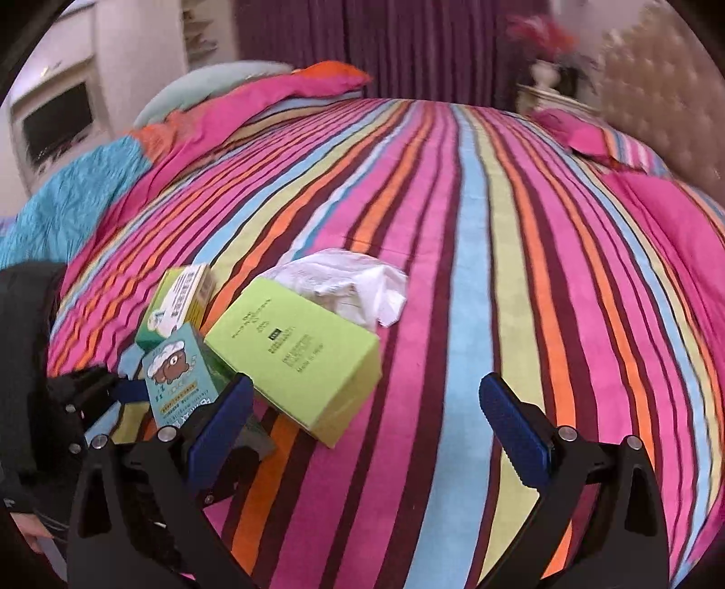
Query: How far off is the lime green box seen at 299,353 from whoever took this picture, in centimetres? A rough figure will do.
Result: 13cm
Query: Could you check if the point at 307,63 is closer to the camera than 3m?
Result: yes
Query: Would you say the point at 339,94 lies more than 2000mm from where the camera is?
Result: no
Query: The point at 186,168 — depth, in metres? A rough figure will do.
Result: 0.46m
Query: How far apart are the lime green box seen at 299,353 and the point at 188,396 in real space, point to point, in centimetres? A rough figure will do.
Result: 6cm
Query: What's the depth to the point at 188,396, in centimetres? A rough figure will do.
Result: 11cm
